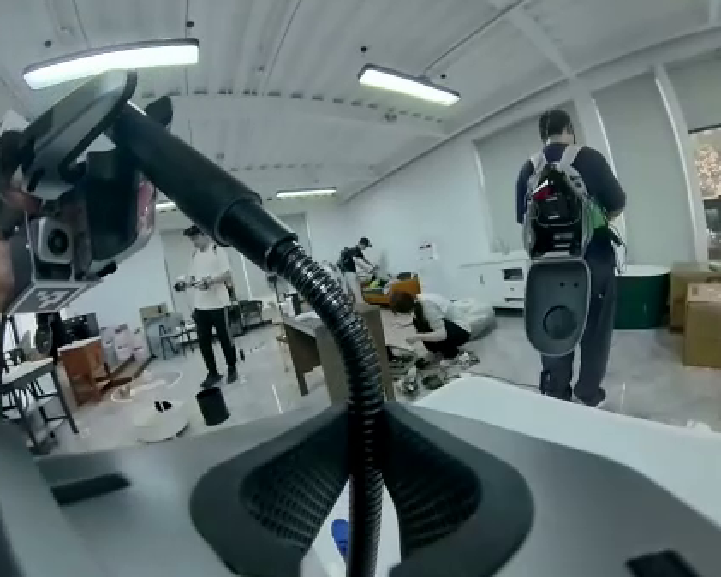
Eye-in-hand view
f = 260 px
- What distance separates the spot at (363, 209) from the camera? (in m)
- 5.46 metres
- What distance separates the spot at (315, 115) from the camera? (in m)
- 2.39 metres
- What distance separates the spot at (422, 267) from the camera? (in m)
- 4.59 metres
